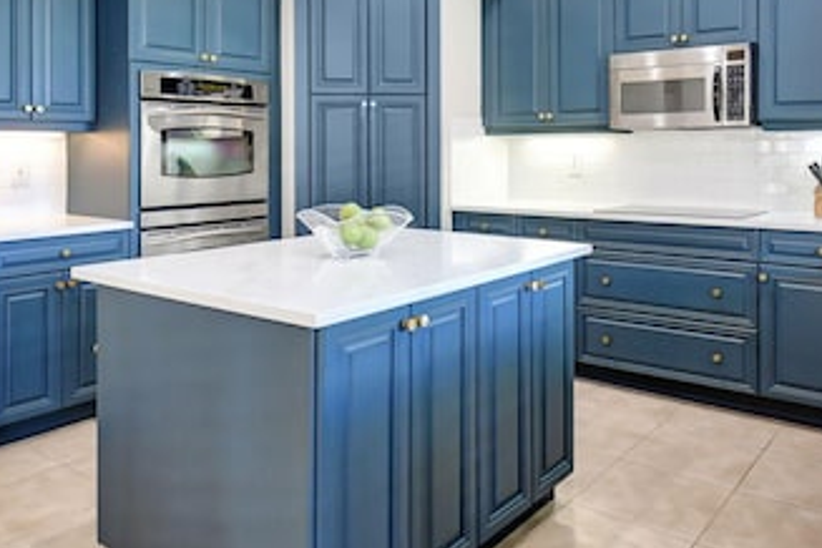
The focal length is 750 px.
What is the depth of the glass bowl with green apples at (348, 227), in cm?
232.8
